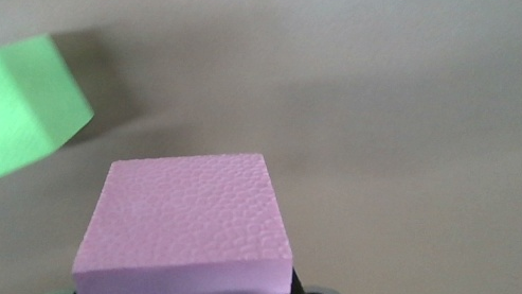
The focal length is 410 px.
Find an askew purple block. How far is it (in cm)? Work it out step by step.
Position in the image: (181, 271)
Edge pixels: (76, 258), (291, 258)
Size in pixels = 291 - 76 = 215 px
True size ≈ 5.7 cm
Depth = focal length * true size / size in pixels = 410 * 5.7 / 215 = 10.9 cm
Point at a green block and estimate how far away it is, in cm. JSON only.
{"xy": [0, 111], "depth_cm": 20.9}
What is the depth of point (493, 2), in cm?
24.4
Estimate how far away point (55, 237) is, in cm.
29.6
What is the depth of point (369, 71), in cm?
25.8
